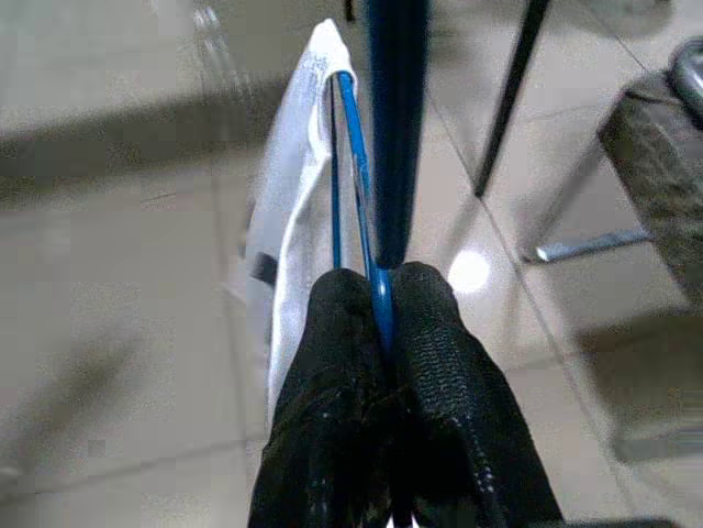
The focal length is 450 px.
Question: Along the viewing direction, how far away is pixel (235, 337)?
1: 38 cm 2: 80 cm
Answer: 2

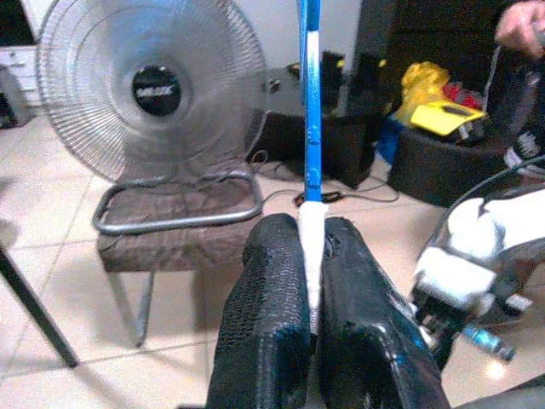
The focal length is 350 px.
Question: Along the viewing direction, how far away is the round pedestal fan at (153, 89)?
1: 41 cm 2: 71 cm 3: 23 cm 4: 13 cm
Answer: 2

